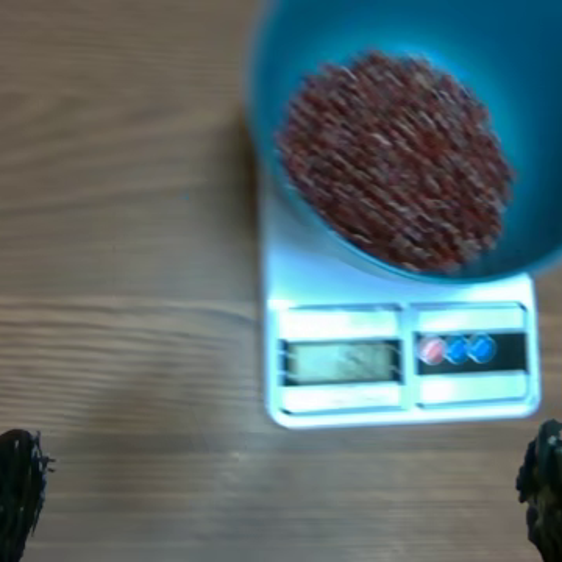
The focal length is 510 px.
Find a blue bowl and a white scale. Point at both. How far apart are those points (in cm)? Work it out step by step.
Blue bowl: at (523, 49), depth ≈ 26.0 cm
White scale: at (398, 350), depth ≈ 27.5 cm
Gap across the image ≈ 16.9 cm
Depth gap = 27.5 − 26.0 = 1.5 cm
Total distance = √(gap across the image² + depth gap²) = √(16.9² + 1.5²) = 17.0 cm
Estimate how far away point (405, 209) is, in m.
0.25
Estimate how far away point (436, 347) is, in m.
0.28
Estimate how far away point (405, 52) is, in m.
0.28
